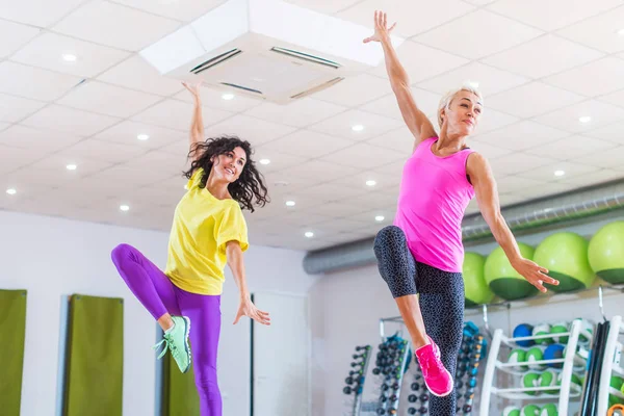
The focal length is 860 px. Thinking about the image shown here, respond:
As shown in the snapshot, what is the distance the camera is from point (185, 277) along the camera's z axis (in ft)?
12.0

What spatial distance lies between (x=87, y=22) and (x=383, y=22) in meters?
2.63

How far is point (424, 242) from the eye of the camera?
2875mm

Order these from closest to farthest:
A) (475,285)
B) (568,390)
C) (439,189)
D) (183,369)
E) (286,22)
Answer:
1. (439,189)
2. (183,369)
3. (286,22)
4. (568,390)
5. (475,285)

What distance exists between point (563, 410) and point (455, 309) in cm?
590

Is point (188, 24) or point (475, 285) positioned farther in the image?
point (475, 285)

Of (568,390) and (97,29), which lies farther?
(568,390)

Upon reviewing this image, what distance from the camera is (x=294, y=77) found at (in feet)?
18.7

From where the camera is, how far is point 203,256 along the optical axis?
12.1 ft

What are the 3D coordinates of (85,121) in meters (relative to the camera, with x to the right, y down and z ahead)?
(-1.84, -0.71, 6.98)

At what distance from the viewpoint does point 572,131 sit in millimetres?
7477

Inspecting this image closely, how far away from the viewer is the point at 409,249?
2.87 metres

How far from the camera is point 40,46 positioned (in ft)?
18.4

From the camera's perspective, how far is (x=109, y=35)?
548cm

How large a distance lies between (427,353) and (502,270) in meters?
6.87

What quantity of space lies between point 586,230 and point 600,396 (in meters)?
2.22

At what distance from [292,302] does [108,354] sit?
313 centimetres

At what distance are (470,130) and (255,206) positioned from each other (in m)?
6.99

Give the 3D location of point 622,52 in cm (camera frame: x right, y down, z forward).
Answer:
(214, -107, 591)

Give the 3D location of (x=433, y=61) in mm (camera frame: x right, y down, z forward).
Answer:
(842, -1016, 5973)

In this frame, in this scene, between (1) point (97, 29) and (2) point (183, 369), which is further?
(1) point (97, 29)

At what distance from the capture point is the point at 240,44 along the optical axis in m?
5.21

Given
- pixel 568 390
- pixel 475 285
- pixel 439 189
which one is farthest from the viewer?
pixel 475 285
